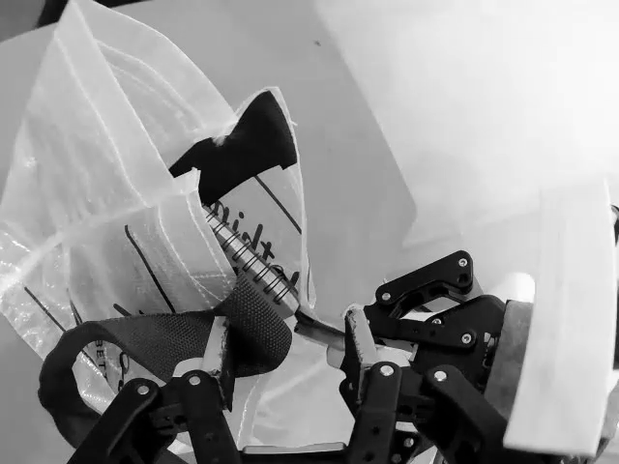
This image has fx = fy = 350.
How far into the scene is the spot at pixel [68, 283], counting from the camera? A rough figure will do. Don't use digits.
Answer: twenty-six centimetres
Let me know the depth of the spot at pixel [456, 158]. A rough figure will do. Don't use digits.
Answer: one hundred twenty-three centimetres
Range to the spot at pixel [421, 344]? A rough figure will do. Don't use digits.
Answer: seventeen centimetres
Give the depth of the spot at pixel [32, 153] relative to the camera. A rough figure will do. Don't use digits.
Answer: twenty-five centimetres
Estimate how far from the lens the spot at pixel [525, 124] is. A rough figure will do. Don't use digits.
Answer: one hundred centimetres
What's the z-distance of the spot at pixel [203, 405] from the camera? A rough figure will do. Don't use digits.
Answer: nine centimetres
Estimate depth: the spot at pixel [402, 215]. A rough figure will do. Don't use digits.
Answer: seventy-six centimetres
